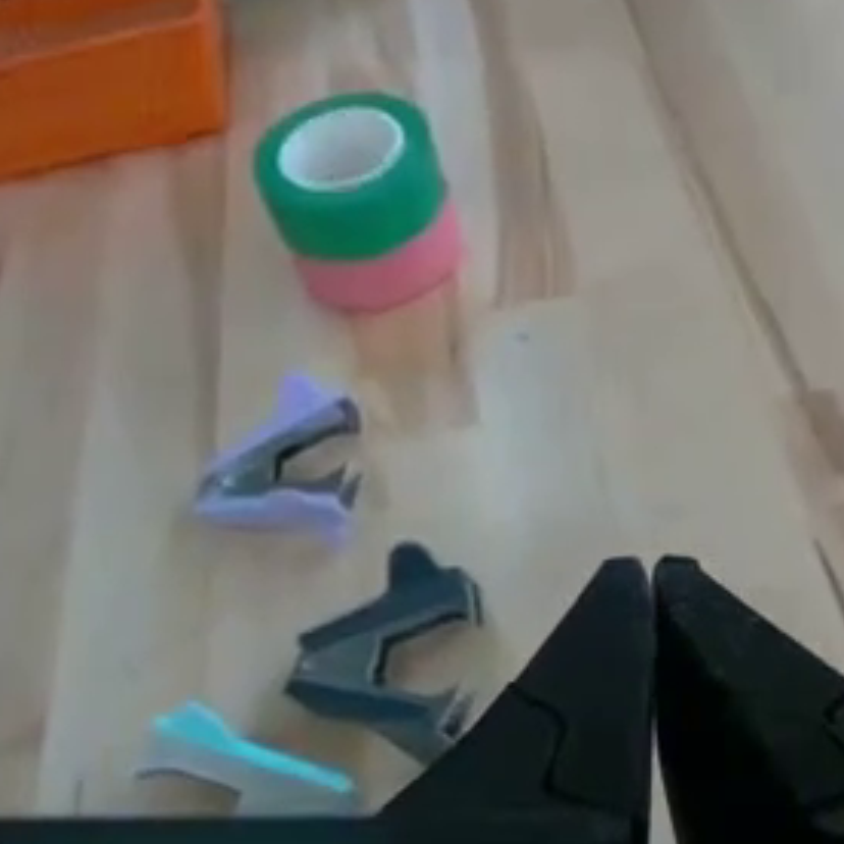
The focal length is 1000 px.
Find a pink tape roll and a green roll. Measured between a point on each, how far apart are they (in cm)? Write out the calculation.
Pink tape roll: at (350, 282), depth ≈ 34.6 cm
Green roll: at (344, 163), depth ≈ 34.1 cm
Gap in the image plane ≈ 4.0 cm
Depth gap = 34.6 - 34.1 = 0.5 cm
Total distance = √(gap in the image plane² + depth gap²) = √(4.0² + 0.5²) = 4.0 cm
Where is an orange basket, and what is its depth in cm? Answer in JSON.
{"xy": [65, 7], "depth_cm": 46.9}
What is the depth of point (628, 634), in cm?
8.5
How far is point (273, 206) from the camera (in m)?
0.33
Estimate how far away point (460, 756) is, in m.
0.06
